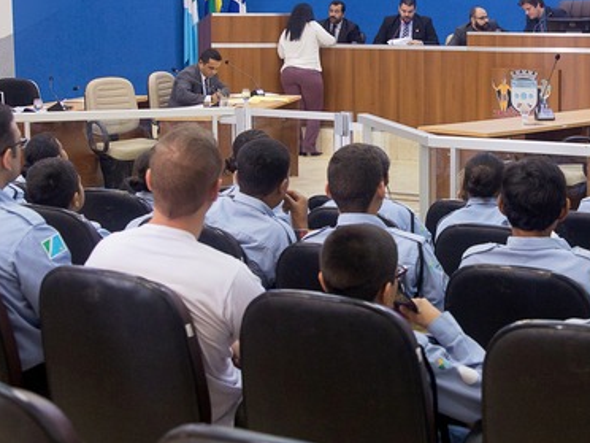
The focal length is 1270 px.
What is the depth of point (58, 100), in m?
8.836
